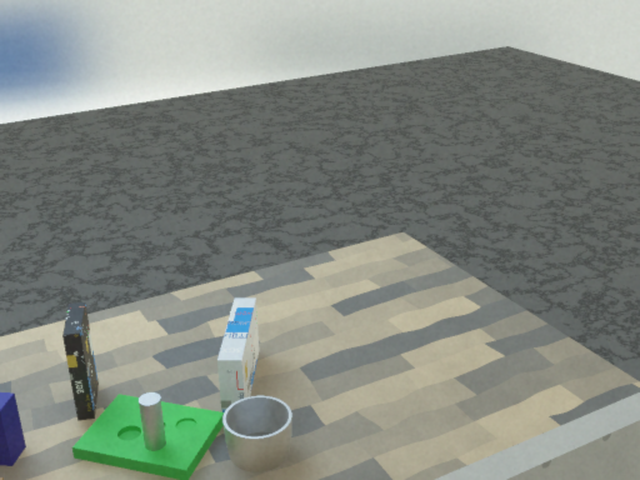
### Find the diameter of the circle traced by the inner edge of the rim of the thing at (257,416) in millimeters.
73

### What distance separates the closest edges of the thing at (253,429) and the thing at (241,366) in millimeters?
27

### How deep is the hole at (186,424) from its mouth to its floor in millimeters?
4

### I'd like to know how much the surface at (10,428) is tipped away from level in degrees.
89

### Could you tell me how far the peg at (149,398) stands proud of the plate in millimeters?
64

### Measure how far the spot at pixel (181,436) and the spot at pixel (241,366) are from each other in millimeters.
107

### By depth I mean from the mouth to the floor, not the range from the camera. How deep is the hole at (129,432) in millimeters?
7

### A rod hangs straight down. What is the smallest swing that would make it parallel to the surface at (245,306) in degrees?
89

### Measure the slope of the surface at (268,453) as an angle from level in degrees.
86

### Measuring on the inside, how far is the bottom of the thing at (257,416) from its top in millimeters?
48

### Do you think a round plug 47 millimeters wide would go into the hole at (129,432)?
Nope.

